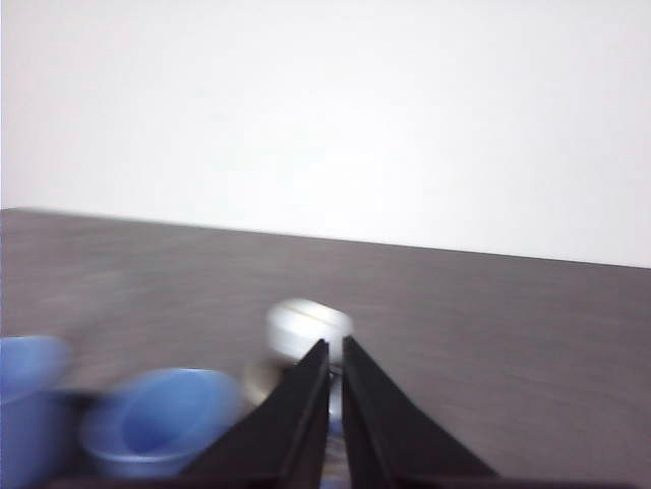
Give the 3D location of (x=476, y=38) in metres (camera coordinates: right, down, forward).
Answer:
(0.193, -0.276, 0.622)

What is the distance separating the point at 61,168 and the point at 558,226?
89.4 centimetres

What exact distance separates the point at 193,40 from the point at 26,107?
1.236 ft

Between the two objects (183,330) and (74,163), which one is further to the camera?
(74,163)

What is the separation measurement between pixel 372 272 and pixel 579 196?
322 mm

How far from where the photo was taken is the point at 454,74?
648 mm

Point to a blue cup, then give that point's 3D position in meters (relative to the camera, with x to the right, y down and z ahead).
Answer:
[164,422], at (-0.131, 0.139, 0.358)

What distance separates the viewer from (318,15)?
2.152ft

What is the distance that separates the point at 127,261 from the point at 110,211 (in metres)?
0.215

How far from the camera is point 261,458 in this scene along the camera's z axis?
0.070 meters

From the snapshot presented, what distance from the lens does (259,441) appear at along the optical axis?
0.075 meters

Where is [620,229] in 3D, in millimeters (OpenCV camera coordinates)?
(424, -20, 681)

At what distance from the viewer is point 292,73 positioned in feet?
2.303

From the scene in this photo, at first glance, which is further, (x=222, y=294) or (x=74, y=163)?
(x=74, y=163)

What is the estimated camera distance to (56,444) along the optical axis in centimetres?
38.7

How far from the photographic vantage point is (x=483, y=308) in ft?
2.000

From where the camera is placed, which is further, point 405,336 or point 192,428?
point 405,336

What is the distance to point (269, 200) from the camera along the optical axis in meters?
0.808
